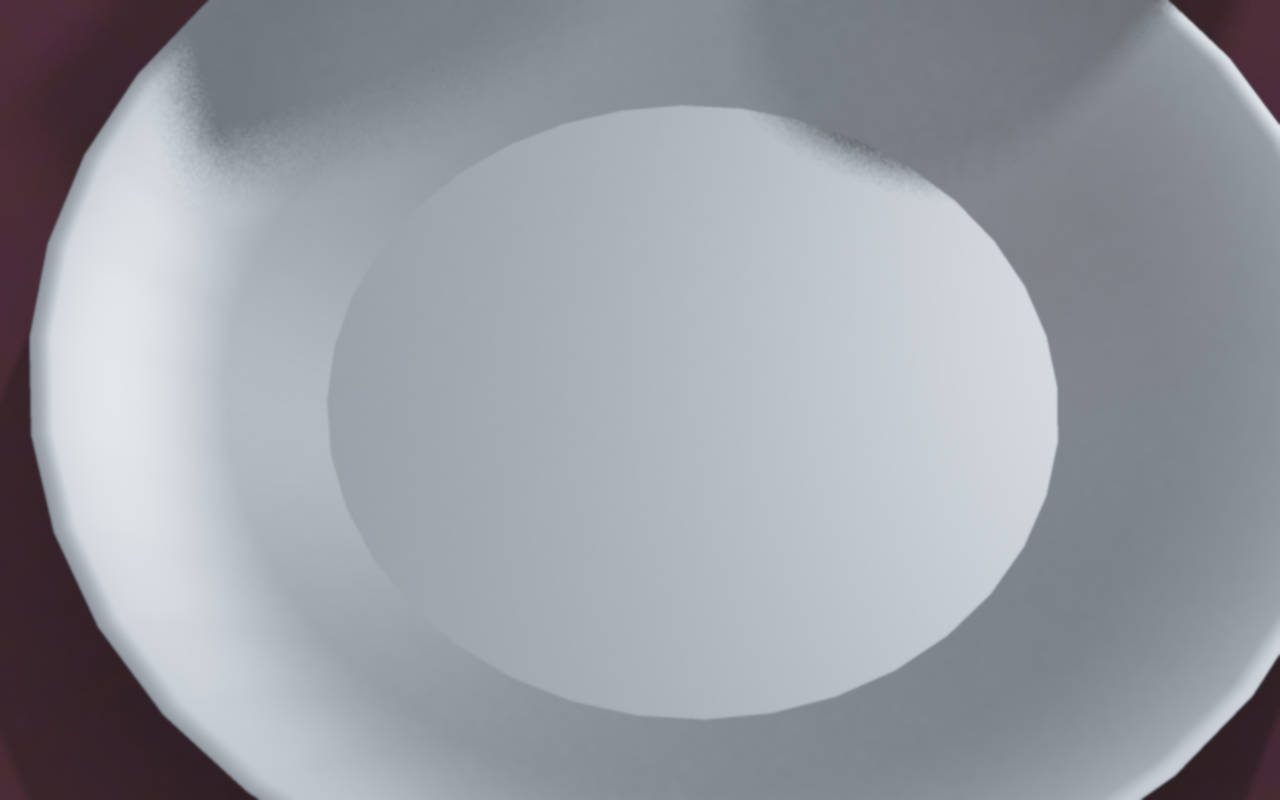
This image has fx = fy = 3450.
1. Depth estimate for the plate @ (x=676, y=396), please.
49.4 cm
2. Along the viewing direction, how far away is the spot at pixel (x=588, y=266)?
50.6 cm
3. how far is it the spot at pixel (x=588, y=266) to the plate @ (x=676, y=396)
2.6 cm
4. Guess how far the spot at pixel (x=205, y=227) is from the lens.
49.8 cm
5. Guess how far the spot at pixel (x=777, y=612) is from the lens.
47.5 cm
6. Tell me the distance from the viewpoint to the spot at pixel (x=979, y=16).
51.9 cm
